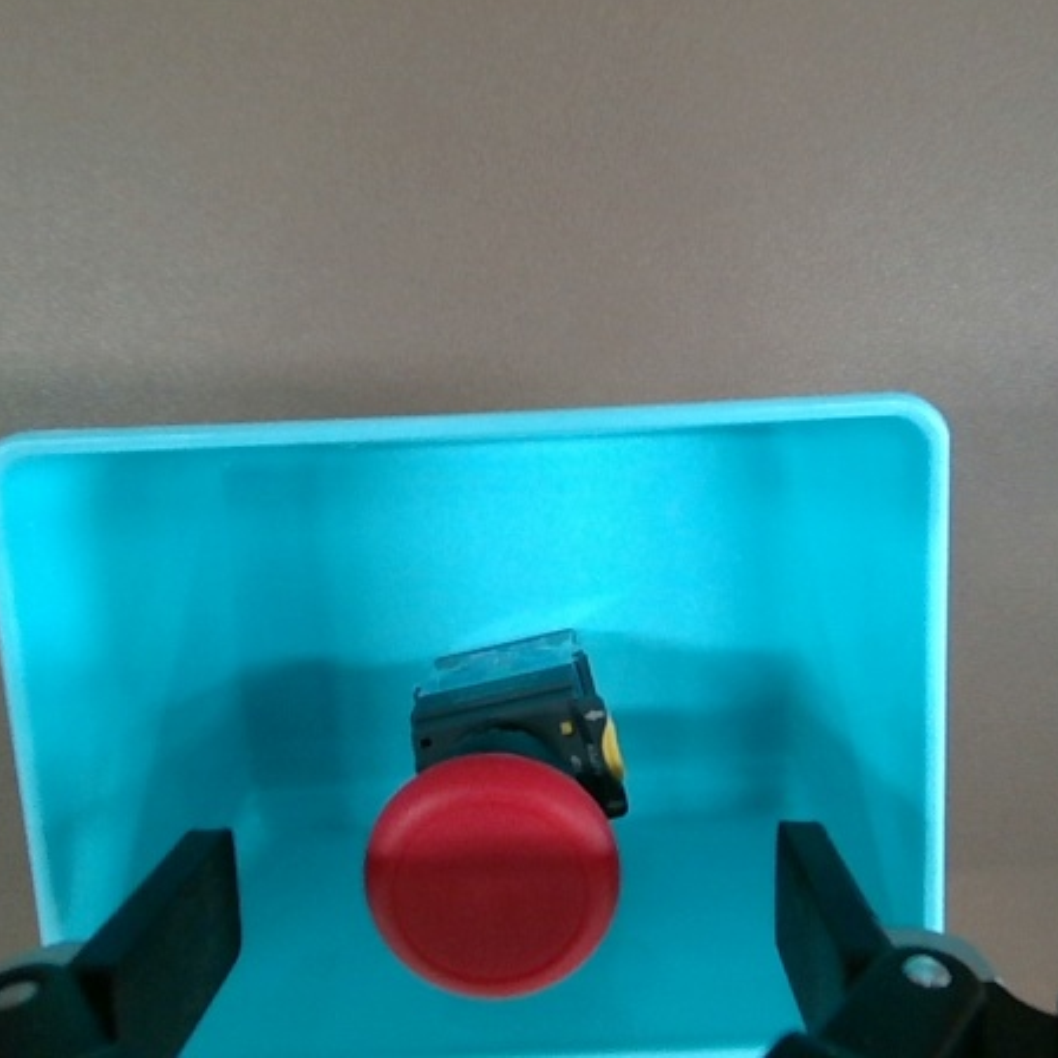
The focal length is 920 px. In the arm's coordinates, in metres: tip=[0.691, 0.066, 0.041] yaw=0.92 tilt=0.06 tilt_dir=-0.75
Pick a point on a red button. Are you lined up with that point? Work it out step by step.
Red button: pixel (492, 874)
Going straight down, the gripper lands at: (511, 847)
Offset right in the picture ≈ -0.001 m
Offset up in the picture ≈ 0.013 m, ignoring height (the point only appears below the landing spot because of the viewpoint)
Picture right, in the arm's axes = (cos(yaw), sin(yaw)) = (cos(0.92), sin(0.92)) = (0.606, 0.796)
Picture up, in the arm's axes = (-sin(yaw), cos(yaw)) = (-0.796, 0.606)
Move = offset right × picture right + offset up × picture up = -0.001 × (0.606, 0.796) + 0.013 × (-0.796, 0.606) = (-0.011, 0.007) m
New position = tip + move = (0.691, 0.066) + (-0.011, 0.007) = (0.680, 0.073) m
Length of the move = √((-0.011)² + 0.007²) = 0.013 m
Lined up (within 0.02 m)? 0.013 < 0.02, so yes
